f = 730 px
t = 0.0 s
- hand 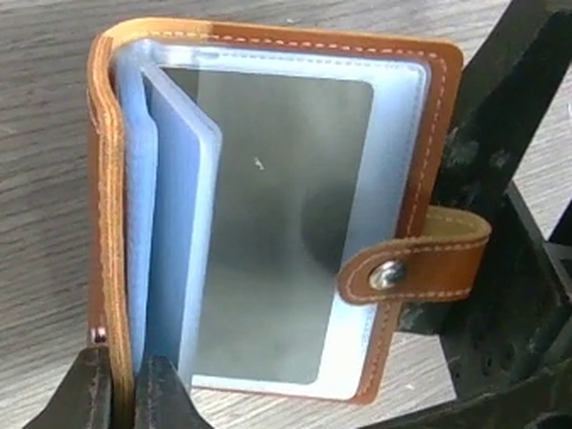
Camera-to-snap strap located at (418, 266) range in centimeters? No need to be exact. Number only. 20
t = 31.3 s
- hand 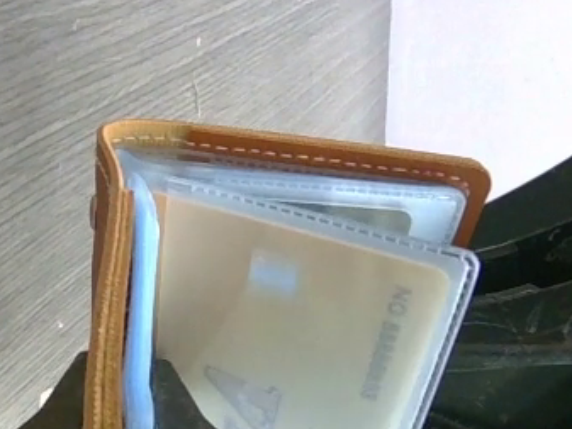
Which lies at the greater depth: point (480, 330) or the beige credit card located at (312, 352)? point (480, 330)
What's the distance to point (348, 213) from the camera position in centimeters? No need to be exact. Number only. 14
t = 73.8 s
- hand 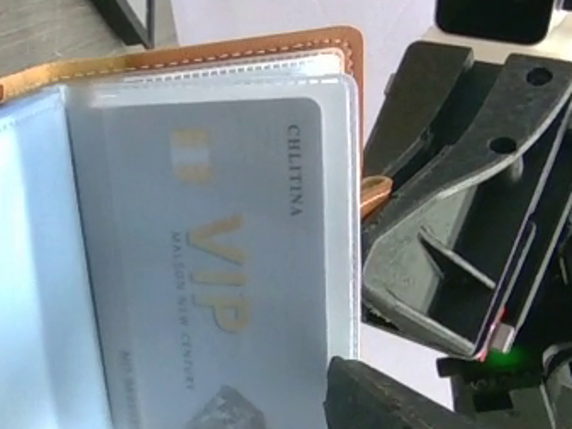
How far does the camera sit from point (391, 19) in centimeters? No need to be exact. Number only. 72
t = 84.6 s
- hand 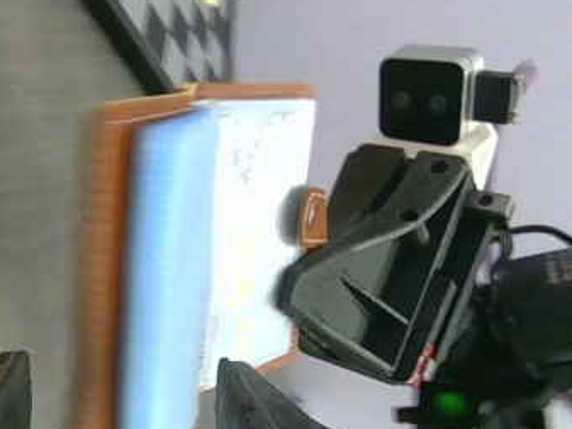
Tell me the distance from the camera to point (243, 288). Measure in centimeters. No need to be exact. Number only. 24
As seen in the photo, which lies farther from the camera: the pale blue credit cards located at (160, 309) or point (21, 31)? point (21, 31)
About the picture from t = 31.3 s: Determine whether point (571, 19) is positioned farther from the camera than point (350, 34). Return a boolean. True
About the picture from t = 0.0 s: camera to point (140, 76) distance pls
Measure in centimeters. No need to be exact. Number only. 15
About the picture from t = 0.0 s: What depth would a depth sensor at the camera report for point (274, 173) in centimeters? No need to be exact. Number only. 18
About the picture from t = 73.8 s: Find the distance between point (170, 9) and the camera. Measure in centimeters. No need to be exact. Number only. 70
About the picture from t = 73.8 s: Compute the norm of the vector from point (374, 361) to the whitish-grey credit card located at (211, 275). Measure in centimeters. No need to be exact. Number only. 73
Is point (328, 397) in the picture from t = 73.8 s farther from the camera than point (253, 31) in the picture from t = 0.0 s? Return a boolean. False
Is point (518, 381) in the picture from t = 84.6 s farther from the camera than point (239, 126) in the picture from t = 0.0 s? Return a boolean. True
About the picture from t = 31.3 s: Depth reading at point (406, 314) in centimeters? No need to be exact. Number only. 12
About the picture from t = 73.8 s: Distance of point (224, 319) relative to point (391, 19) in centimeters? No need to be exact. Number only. 63
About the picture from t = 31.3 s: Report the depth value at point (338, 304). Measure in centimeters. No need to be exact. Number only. 12
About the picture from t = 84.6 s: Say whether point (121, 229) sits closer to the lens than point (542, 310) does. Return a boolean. True
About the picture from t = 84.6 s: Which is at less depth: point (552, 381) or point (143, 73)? point (552, 381)
